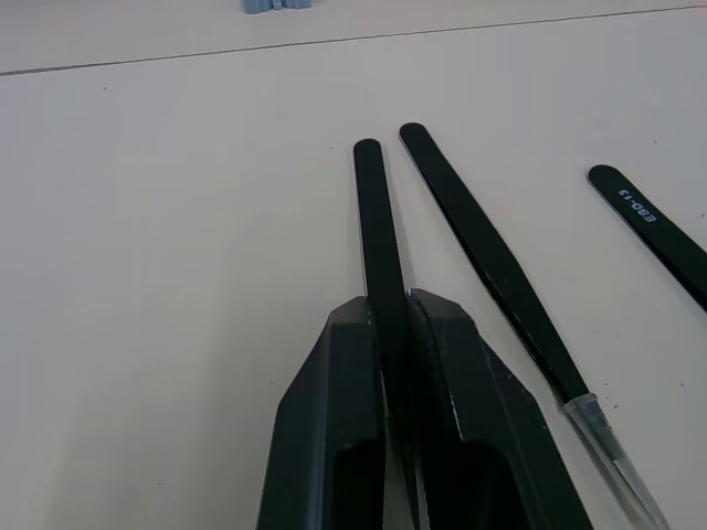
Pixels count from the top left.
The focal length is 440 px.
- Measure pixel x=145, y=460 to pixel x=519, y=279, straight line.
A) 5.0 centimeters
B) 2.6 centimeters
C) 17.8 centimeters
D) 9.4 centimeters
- D) 9.4 centimeters
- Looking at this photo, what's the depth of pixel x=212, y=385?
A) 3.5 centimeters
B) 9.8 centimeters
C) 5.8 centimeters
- B) 9.8 centimeters
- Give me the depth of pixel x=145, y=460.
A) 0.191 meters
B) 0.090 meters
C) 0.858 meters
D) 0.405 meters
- B) 0.090 meters
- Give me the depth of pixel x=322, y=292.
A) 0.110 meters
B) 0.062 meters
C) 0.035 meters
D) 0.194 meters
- A) 0.110 meters
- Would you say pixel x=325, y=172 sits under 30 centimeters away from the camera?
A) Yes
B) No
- A) Yes
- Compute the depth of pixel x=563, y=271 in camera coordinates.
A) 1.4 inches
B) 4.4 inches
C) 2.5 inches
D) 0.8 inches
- B) 4.4 inches
